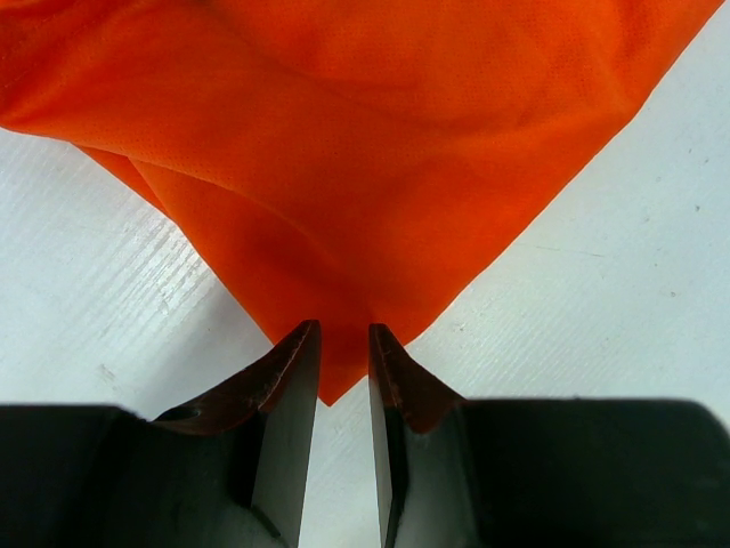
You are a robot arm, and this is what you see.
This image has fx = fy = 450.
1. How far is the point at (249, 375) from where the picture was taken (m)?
0.098 meters.
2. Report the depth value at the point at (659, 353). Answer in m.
Depth: 0.207 meters.
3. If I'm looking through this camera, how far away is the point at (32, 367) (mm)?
The point at (32, 367) sits about 165 millimeters away.
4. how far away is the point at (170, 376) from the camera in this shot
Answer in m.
About 0.174 meters.
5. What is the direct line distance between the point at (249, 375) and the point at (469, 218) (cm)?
Roughly 10.0 centimeters.
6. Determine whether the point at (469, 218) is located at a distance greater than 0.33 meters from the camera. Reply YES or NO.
NO.
